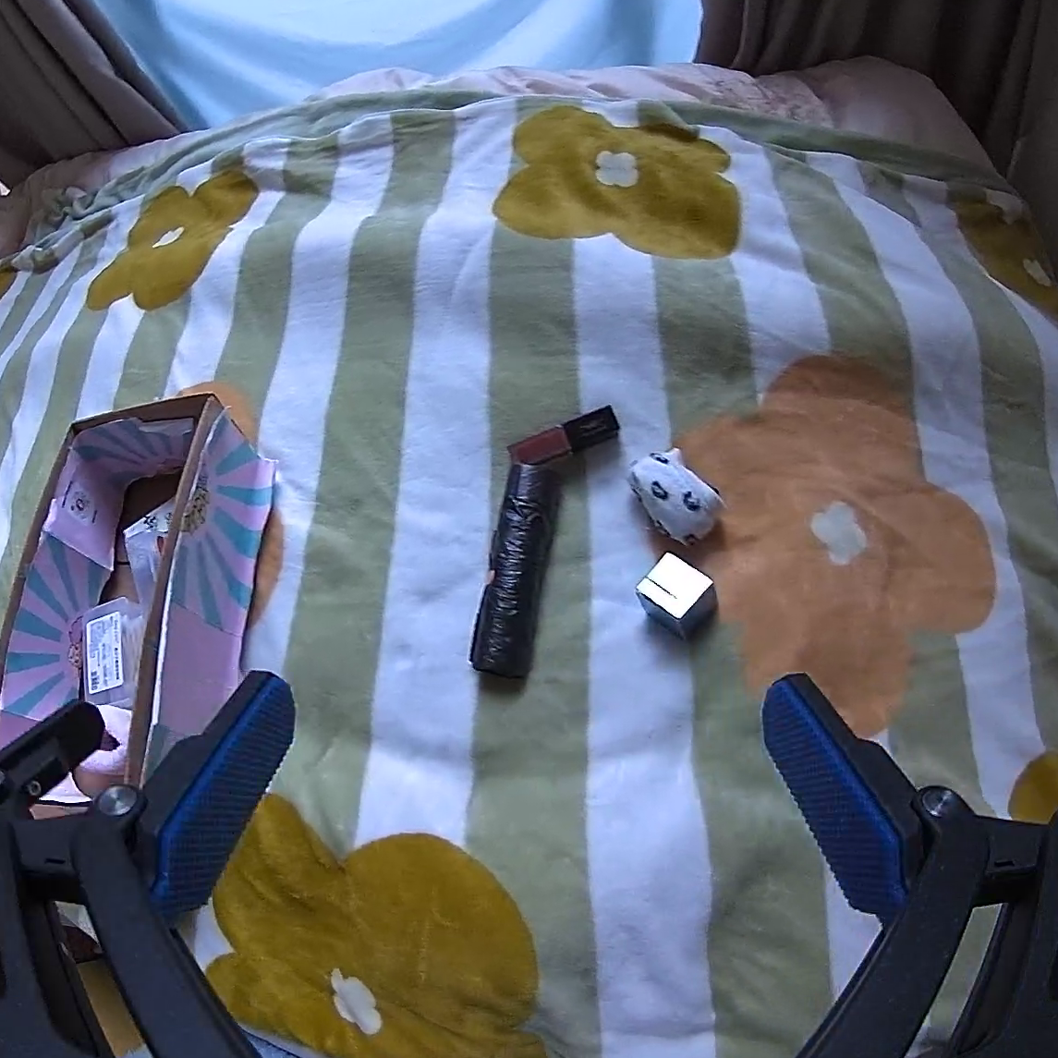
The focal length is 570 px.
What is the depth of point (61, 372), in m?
0.502
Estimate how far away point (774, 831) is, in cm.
26.8
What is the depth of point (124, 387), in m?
0.488
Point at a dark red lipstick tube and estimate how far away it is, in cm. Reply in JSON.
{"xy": [565, 436], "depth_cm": 40.8}
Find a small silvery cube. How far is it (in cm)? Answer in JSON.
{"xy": [676, 605], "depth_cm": 33.6}
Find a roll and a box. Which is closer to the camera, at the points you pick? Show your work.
Roll: pixel (516, 584), depth ≈ 37.3 cm
Box: pixel (168, 554), depth ≈ 30.7 cm
Comparison: 30.7 < 37.3
Closer: box
